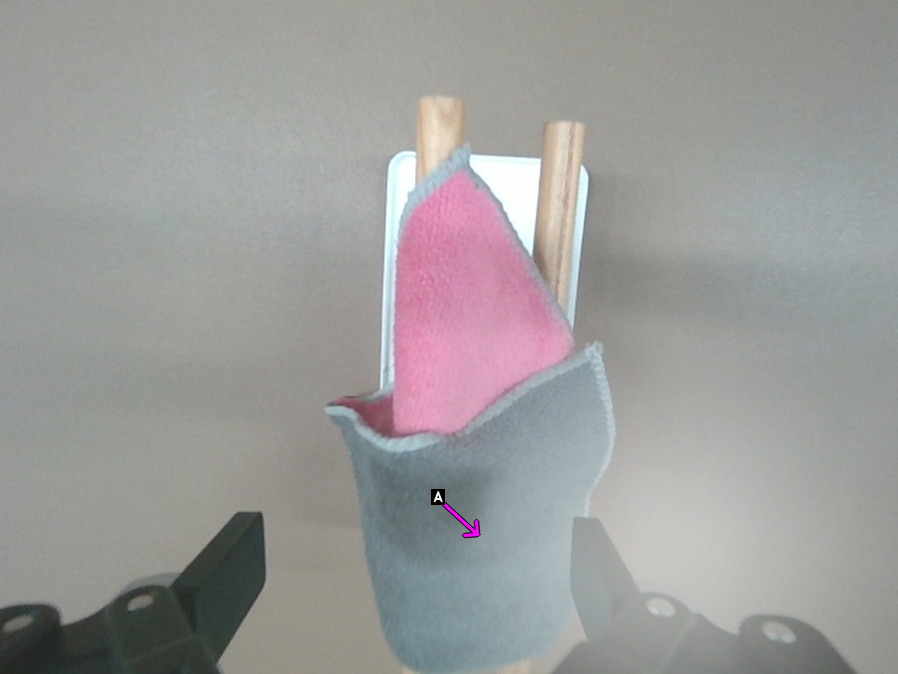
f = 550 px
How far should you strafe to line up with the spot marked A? Right: 1.9 centimeters
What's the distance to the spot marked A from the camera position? 19.7 centimeters
